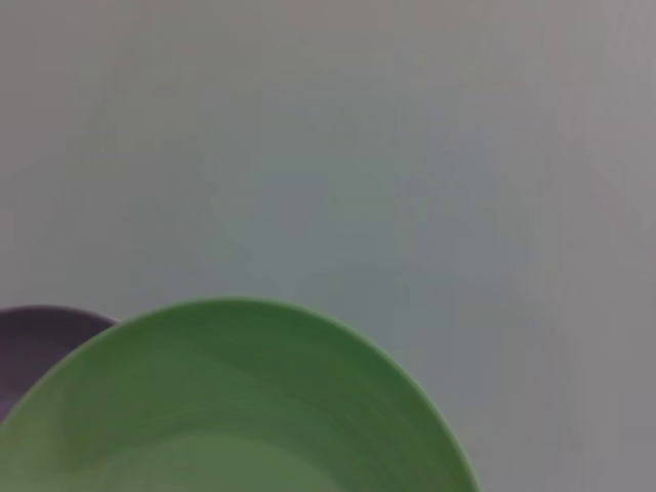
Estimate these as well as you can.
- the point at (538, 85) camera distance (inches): 23.4
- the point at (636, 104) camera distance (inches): 22.8
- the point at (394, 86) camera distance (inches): 24.1
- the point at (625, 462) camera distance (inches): 20.0
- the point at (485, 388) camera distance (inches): 21.0
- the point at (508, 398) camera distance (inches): 20.9
